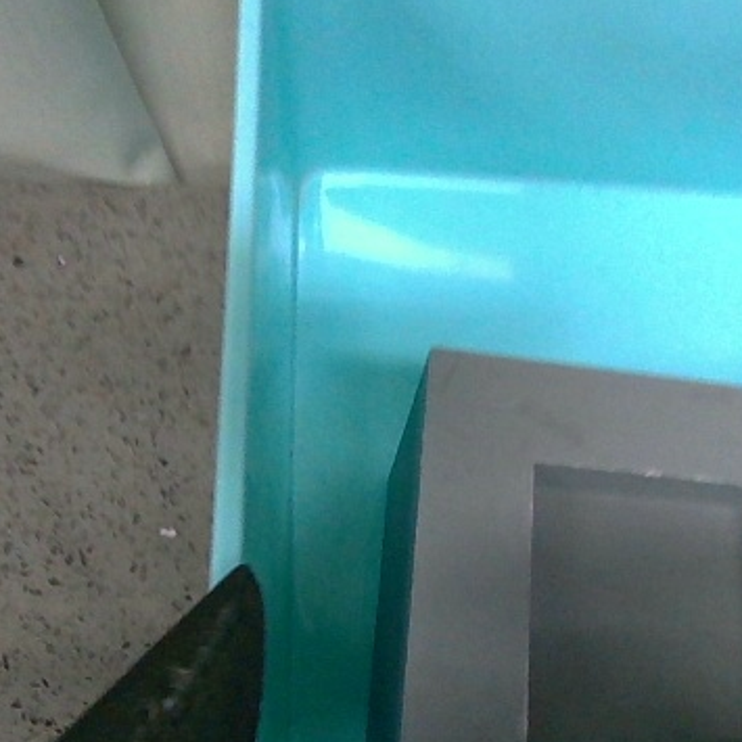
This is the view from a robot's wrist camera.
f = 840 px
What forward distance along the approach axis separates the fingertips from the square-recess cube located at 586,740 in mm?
14 mm.
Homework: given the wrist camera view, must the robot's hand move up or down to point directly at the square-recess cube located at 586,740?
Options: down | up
down
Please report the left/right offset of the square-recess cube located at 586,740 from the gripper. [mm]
Right by 15 mm.
